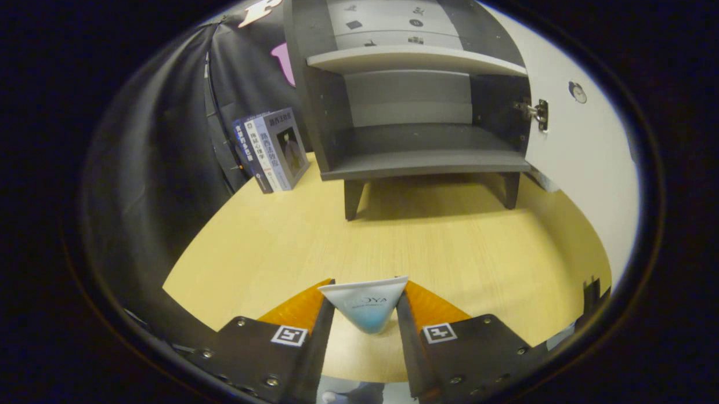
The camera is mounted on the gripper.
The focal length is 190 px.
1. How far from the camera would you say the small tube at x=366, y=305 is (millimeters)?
110 millimeters.
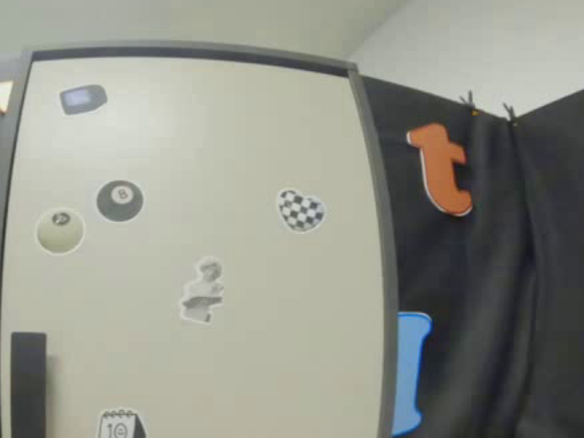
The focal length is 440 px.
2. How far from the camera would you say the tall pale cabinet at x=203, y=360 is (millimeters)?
346 millimeters.
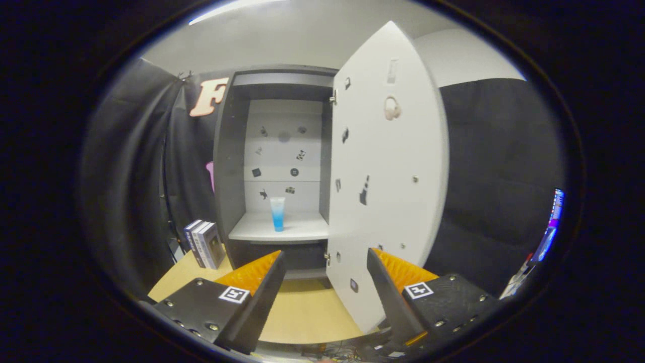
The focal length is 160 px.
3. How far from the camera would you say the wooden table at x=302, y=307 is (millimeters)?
449 millimeters.
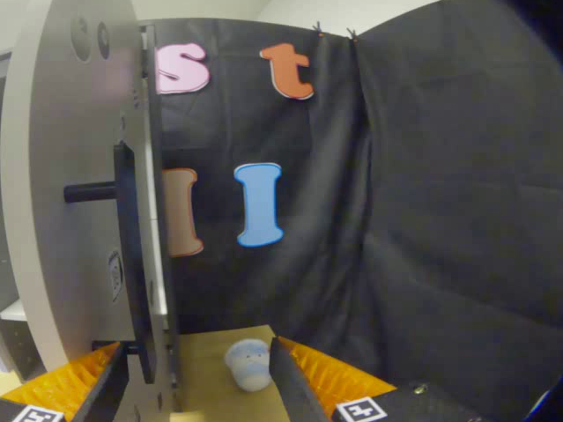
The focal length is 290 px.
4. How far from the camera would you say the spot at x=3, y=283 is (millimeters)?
356 millimeters.
